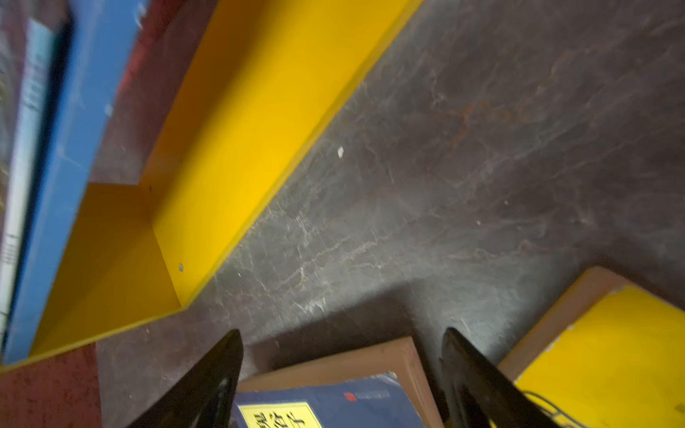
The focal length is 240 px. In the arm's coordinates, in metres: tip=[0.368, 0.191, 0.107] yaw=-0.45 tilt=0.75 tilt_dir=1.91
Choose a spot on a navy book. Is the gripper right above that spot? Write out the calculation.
Navy book: at (334, 400)
Going straight down, the gripper lands at: (406, 287)
Error right in the image ≈ -0.035 m
Error up in the image ≈ -0.063 m
Image right, in the arm's axes = (cos(yaw), sin(yaw)) = (cos(-0.45), sin(-0.45)) = (0.900, -0.435)
Image up, in the arm's axes = (-sin(yaw), cos(yaw)) = (0.435, 0.900)
Move = error right × image right + error up × image up = -0.035 × (0.900, -0.435) + (-0.063) × (0.435, 0.900) = (-0.059, -0.041) m
Target = tip + move = (0.368, 0.191) + (-0.059, -0.041) = (0.309, 0.150) m
Distance to move = √((-0.059)² + (-0.041)²) = 0.072 m
Lined up (within 0.02 m)? 0.072 ≥ 0.02, so no
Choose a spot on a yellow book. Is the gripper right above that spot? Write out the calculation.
Yellow book: at (611, 352)
Going straight down, the gripper lands at: (406, 287)
Error right in the image ≈ 0.095 m
Error up in the image ≈ -0.010 m
Image right, in the arm's axes = (cos(yaw), sin(yaw)) = (cos(-0.45), sin(-0.45)) = (0.900, -0.435)
Image up, in the arm's axes = (-sin(yaw), cos(yaw)) = (0.435, 0.900)
Move = error right × image right + error up × image up = 0.095 × (0.900, -0.435) + (-0.010) × (0.435, 0.900) = (0.081, -0.050) m
Target = tip + move = (0.368, 0.191) + (0.081, -0.050) = (0.449, 0.141) m
Distance to move = √(0.081² + (-0.050)²) = 0.095 m
Lined up (within 0.02 m)? 0.095 ≥ 0.02, so no
